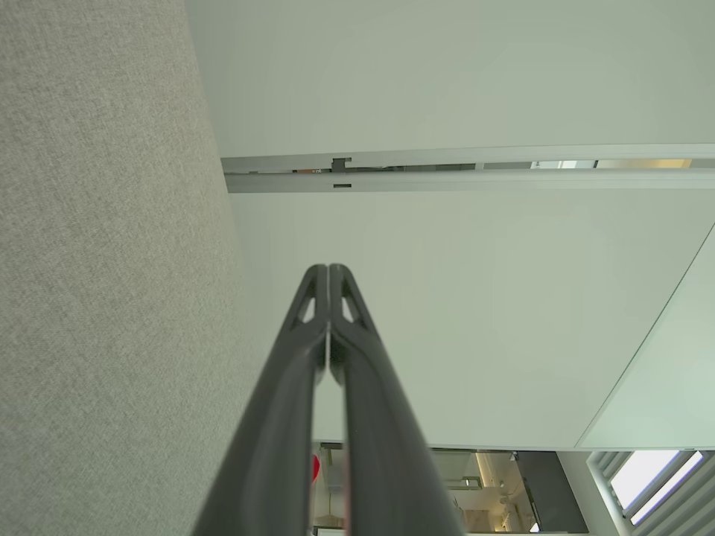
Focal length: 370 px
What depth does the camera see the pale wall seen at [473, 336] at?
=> 89.8 centimeters
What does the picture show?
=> A dark two-fingered gripper points toward smooth pale panels beside a grey-beige textured surface, with part of a room visible in the background.
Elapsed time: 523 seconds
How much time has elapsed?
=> 523 seconds
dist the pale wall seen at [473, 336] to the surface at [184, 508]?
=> 75.0 centimeters
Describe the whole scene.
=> Two dark gripper fingers rise from the bottom of the view, their tips close together. A speckled grey-beige surface fills the left side, and large plain pale panels, split by a narrow gap, fill much of the right. Beyond the panels, at the lower right, there is an indoor area with warm lighting and a bright window-like opening.
